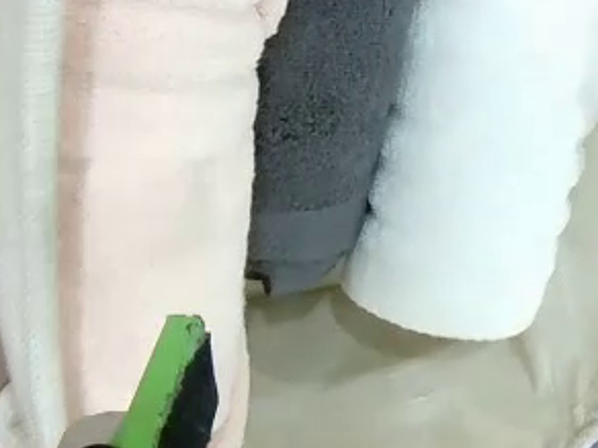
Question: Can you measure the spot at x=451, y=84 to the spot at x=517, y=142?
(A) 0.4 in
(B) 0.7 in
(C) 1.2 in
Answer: (C) 1.2 in

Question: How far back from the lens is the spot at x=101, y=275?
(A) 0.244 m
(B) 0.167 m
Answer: (B) 0.167 m

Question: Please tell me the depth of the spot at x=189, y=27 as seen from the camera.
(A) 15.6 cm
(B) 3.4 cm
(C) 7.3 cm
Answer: (A) 15.6 cm

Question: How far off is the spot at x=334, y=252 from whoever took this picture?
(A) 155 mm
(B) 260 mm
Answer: (B) 260 mm

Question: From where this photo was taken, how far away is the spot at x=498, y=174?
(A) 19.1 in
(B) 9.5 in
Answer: (B) 9.5 in

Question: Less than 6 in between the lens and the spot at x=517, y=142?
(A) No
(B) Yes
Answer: (A) No

